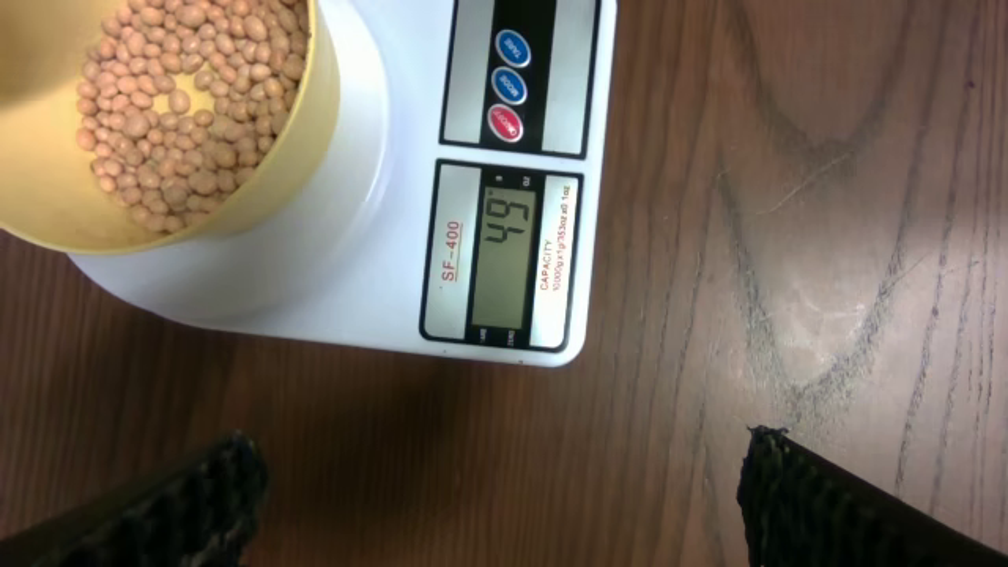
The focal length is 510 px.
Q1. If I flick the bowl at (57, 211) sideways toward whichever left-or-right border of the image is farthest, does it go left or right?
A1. right

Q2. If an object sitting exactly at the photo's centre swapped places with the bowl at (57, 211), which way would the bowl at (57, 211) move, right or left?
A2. right

